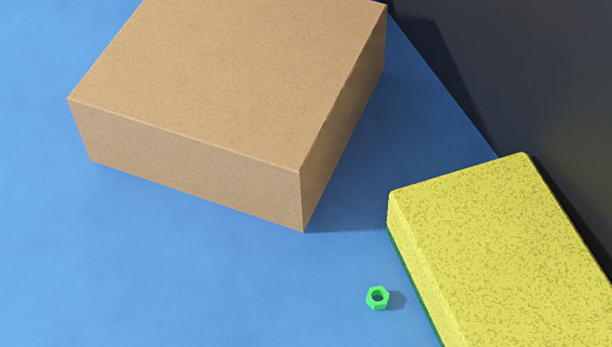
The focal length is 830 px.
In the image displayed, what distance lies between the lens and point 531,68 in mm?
378

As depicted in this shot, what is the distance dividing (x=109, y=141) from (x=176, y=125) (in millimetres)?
49

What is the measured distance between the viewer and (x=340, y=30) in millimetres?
429

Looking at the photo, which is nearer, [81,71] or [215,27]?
[215,27]

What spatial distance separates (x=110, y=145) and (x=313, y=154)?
11.0cm

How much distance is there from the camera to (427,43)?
47.2 centimetres

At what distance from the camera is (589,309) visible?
1.152ft

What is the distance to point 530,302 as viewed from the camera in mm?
354

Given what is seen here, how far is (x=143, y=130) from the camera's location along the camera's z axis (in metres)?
0.402

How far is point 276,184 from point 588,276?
0.146 m

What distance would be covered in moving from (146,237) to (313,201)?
0.281ft

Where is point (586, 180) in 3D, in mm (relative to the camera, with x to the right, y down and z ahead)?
(125, 3, 369)

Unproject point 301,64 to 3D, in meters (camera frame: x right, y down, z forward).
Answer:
(-0.002, -0.054, 0.415)

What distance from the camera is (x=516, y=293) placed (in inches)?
14.03

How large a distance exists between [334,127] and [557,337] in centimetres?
14.5

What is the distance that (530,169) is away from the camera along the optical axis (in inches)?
15.55

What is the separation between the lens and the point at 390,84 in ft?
1.557

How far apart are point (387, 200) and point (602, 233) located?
107 mm

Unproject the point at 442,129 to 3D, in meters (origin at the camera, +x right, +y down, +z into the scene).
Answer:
(0.075, -0.024, 0.454)
